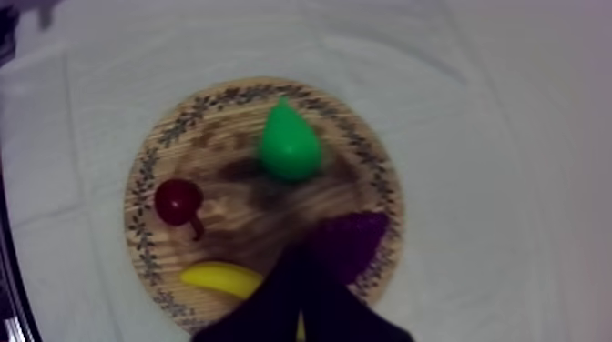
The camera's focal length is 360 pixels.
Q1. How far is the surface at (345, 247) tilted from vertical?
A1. 86 deg

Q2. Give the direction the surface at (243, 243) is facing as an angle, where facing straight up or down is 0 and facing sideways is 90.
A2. 2 deg

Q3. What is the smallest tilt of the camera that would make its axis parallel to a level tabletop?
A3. 76 deg

